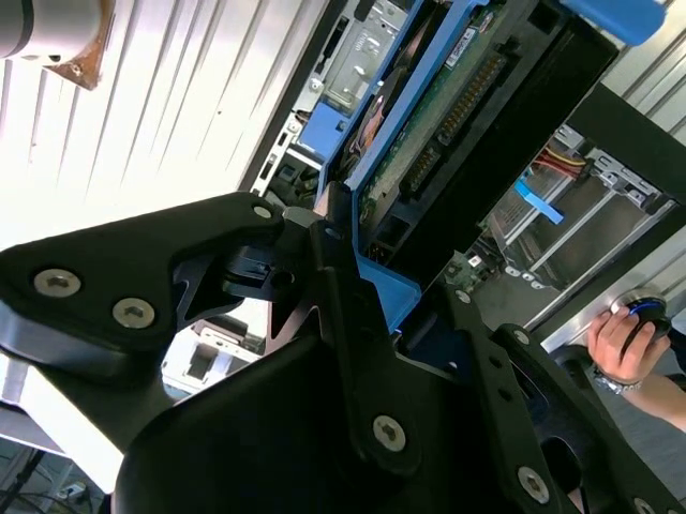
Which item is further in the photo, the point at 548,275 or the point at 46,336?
the point at 548,275

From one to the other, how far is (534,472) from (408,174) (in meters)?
0.079

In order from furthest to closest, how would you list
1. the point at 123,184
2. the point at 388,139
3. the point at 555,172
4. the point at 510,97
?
1. the point at 123,184
2. the point at 555,172
3. the point at 388,139
4. the point at 510,97

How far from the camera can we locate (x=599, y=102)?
12.61 inches

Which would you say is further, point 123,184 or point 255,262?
point 123,184

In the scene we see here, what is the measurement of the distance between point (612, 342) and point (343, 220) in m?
0.647

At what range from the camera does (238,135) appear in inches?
20.96

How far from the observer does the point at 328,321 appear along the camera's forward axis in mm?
85

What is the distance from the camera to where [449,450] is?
7.6 centimetres

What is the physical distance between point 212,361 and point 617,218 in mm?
651

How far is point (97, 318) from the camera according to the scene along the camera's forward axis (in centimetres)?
6.4

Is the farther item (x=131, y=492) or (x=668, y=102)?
(x=668, y=102)

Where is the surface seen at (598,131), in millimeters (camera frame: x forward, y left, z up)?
(332, -203, 98)

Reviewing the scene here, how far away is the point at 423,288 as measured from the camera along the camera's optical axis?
13.3 cm

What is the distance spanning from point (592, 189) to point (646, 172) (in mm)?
105

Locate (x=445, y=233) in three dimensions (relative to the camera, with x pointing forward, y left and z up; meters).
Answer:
(0.125, -0.030, 0.006)

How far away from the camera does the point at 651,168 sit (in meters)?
0.346

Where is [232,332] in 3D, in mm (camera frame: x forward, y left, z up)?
(494, 128, -91)

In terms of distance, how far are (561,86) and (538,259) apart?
1.174ft

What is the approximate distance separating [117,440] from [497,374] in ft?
0.246

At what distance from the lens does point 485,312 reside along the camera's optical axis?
1.874ft

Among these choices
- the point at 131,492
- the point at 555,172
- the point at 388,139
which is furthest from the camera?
the point at 555,172

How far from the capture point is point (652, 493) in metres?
0.086
